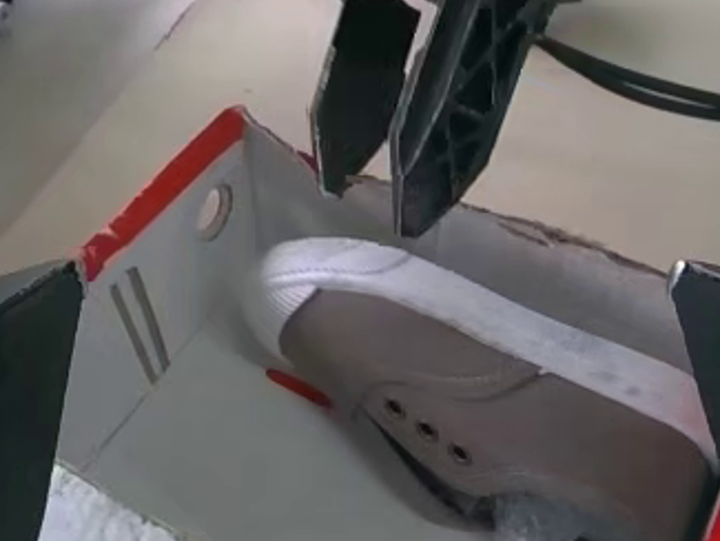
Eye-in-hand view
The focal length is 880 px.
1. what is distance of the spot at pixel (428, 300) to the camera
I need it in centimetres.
The spot at pixel (428, 300) sits about 27.3 centimetres away.
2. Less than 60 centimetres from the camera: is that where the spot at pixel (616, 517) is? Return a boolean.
True
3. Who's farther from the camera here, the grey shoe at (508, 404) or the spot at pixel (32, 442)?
The grey shoe at (508, 404) is the more distant one.
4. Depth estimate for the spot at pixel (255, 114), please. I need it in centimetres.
Close to 43.3 centimetres.
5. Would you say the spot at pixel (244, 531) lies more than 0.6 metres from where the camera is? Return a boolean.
False
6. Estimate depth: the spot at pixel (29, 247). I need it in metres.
0.379 metres.
